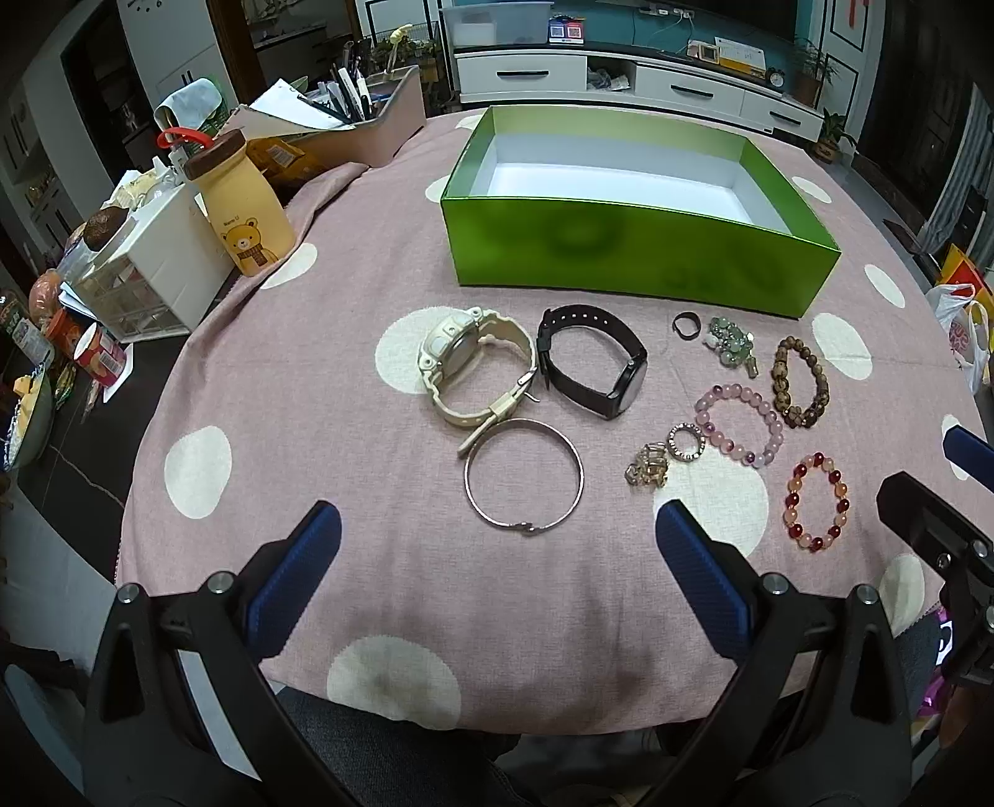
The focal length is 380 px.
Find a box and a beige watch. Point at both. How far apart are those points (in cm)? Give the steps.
Box: pixel (553, 197), depth: about 19.3 cm
Beige watch: pixel (457, 337), depth: about 19.3 cm
Offset across the image: about 9.6 cm
Depth offset = 19.3 - 19.3 = 0.0 cm
Distance = sqrt(offset across the image^2 + depth offset^2) = sqrt(9.6^2 + 0.0^2) = 9.6 cm
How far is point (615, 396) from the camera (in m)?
0.182
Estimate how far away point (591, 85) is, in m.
1.340
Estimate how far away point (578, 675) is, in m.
0.136
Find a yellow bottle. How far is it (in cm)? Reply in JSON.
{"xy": [246, 216], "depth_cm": 25.9}
